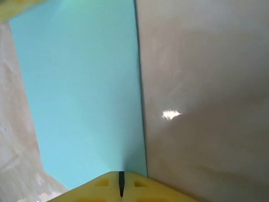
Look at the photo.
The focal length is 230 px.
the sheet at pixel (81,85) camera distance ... 9.6 centimetres
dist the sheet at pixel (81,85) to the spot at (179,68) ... 4.8 centimetres
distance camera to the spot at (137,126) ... 8.1 centimetres
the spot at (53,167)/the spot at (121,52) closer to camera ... the spot at (121,52)
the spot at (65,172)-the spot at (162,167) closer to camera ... the spot at (162,167)
